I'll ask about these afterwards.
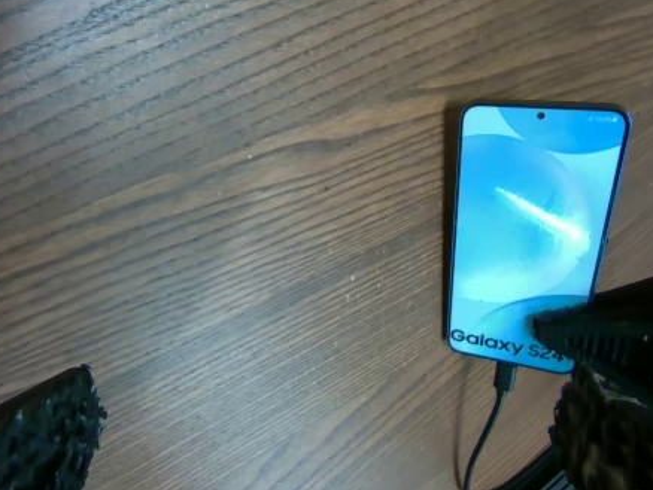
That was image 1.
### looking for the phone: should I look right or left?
right

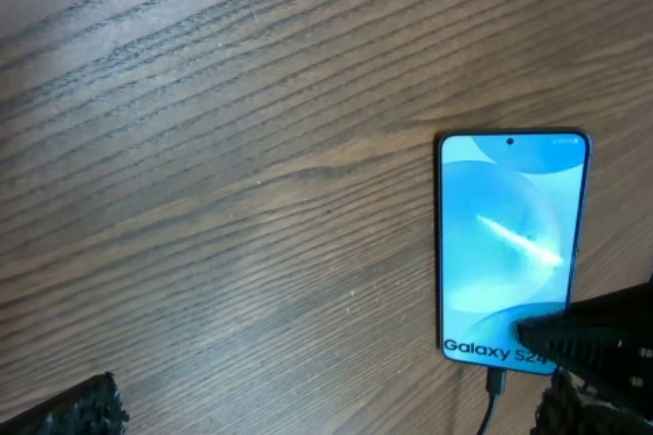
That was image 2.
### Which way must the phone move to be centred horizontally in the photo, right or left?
left

